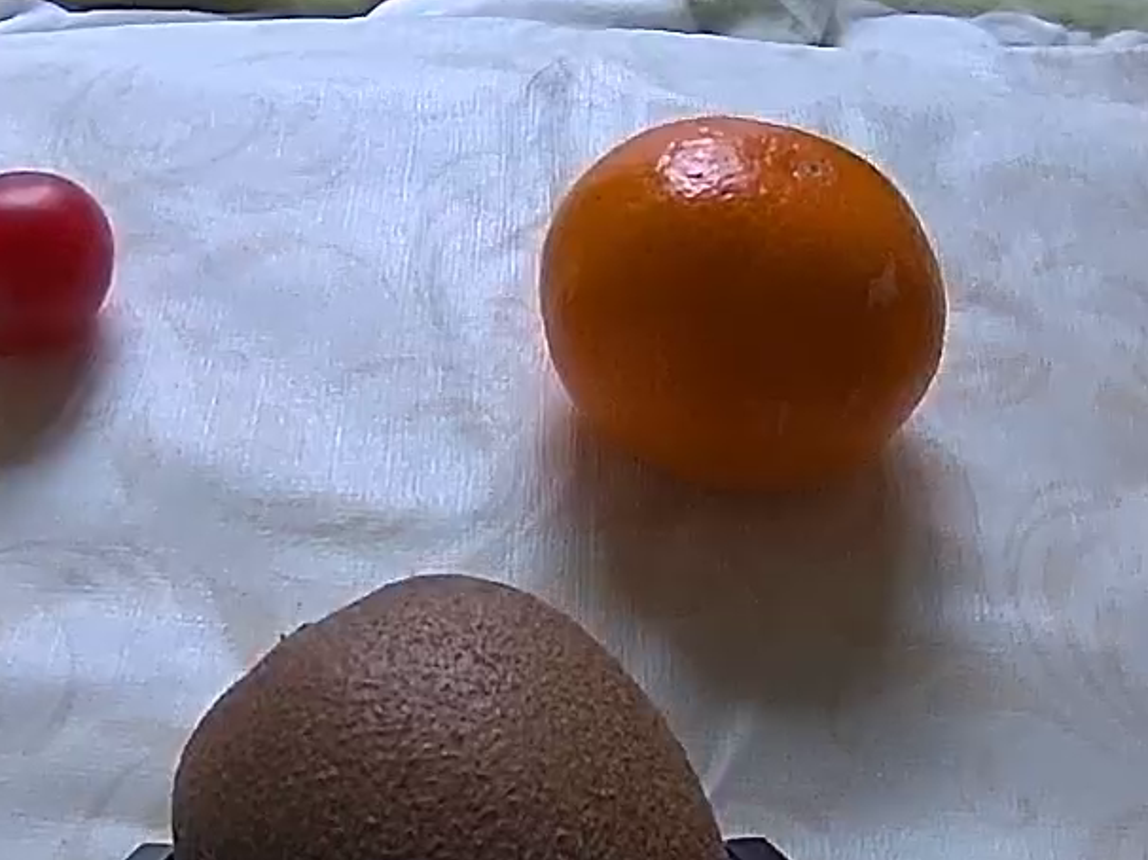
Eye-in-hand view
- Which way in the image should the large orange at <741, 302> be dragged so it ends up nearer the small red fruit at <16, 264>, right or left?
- Left
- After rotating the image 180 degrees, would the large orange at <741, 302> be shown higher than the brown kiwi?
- No
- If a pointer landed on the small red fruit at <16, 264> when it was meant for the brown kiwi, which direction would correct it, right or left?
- Right
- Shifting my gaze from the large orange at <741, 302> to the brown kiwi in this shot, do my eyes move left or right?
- Left
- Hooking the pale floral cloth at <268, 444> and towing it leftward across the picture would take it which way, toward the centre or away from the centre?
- Away from the centre
